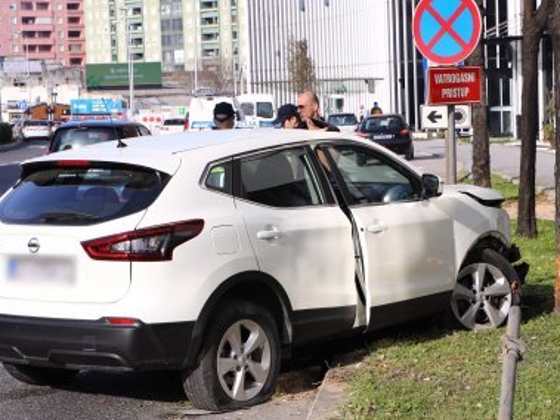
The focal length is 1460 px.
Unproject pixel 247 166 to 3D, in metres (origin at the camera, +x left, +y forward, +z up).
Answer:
(0.21, 9.36, 0.28)

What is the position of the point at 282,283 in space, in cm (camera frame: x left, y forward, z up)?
(-2, 920, -46)

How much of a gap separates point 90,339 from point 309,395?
1.59 m

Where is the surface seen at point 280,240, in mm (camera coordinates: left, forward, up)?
(0, 9203, -191)

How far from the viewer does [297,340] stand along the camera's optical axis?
9.39 m

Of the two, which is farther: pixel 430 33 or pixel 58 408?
pixel 430 33

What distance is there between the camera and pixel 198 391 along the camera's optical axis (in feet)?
28.9

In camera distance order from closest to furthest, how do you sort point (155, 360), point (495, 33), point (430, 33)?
point (155, 360)
point (430, 33)
point (495, 33)

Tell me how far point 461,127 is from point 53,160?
204 ft

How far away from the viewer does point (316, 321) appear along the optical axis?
9.48m

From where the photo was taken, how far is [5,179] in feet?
125

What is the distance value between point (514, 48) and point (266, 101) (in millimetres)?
23402

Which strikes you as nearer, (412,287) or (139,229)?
(139,229)

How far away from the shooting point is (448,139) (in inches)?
617

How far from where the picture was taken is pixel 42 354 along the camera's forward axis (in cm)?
879

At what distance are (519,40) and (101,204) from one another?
201 feet

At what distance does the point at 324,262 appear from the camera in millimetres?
9552

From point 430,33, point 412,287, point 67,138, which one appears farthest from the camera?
point 67,138

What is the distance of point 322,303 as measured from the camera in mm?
9525

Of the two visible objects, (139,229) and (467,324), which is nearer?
(139,229)

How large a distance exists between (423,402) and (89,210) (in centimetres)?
232

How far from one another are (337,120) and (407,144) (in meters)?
6.46

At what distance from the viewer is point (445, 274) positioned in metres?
10.6
